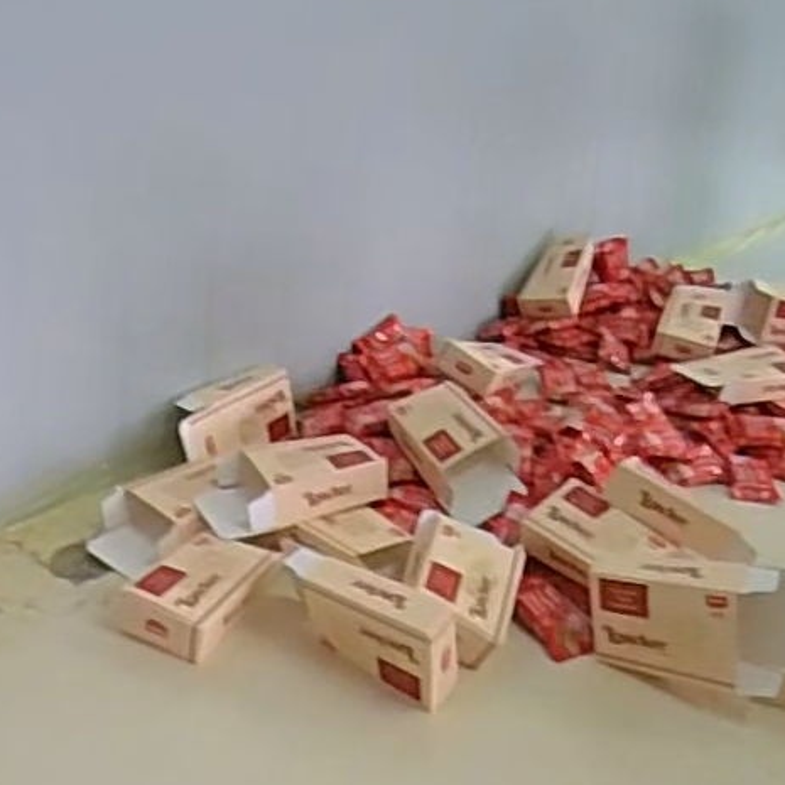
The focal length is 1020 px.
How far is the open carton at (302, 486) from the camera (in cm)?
84.1
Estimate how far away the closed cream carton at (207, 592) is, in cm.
75.4
